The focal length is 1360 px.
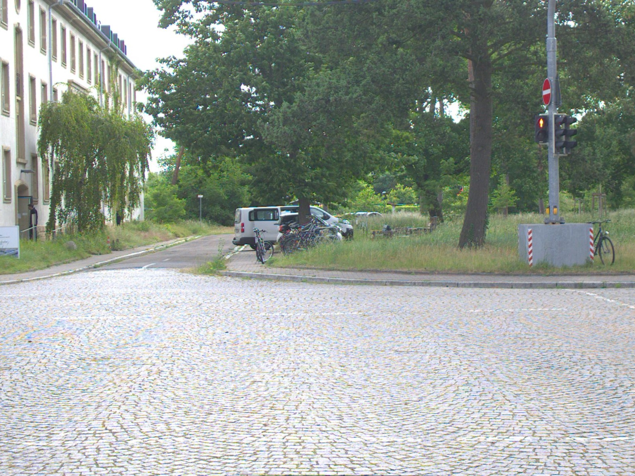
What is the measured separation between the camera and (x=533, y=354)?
14230mm

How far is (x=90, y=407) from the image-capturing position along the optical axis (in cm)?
1069

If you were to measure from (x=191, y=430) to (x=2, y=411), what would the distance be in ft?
6.41

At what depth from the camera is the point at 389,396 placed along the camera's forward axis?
11016mm

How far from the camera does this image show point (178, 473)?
790cm

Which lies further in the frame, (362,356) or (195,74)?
(195,74)

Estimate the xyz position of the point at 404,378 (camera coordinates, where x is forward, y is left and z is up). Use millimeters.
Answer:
(12157, -778, -1245)

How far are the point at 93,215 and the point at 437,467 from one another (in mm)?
52369

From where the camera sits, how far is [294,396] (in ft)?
36.0

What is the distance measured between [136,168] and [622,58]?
110 feet

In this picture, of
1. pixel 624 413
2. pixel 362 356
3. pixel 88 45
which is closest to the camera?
pixel 624 413

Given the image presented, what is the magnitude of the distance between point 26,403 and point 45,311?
1027 centimetres

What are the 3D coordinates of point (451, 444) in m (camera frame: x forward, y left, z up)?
(8.89, -0.88, -1.34)

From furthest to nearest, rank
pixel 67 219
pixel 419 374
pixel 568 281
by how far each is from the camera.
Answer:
pixel 67 219
pixel 568 281
pixel 419 374

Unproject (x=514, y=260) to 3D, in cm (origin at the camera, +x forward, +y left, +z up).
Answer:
(3090, -447, -51)

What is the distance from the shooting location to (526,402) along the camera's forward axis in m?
10.7

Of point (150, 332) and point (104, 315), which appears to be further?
point (104, 315)

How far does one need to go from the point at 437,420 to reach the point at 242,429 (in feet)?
4.69

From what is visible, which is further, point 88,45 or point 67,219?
point 88,45

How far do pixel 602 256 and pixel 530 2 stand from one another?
23.1ft

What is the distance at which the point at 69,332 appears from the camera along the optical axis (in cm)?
1745

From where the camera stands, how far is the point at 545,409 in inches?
408

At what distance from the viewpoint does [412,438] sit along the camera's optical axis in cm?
916
